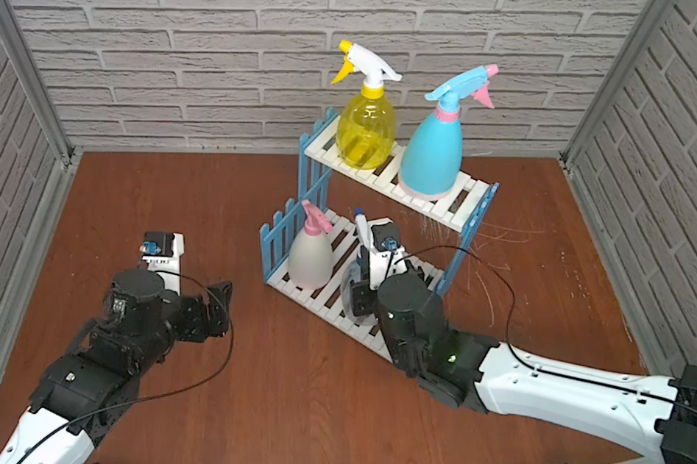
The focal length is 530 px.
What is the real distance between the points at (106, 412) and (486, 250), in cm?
79.9
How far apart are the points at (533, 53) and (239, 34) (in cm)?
58.8
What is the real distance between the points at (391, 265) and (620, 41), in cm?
74.8
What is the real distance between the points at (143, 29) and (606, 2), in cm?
86.6
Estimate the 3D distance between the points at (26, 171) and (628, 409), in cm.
110.0
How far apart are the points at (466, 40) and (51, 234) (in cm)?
92.8
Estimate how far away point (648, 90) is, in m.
1.02
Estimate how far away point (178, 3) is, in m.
0.99
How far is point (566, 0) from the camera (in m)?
0.98
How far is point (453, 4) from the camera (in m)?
0.99
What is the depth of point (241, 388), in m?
0.89
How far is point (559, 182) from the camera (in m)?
1.19
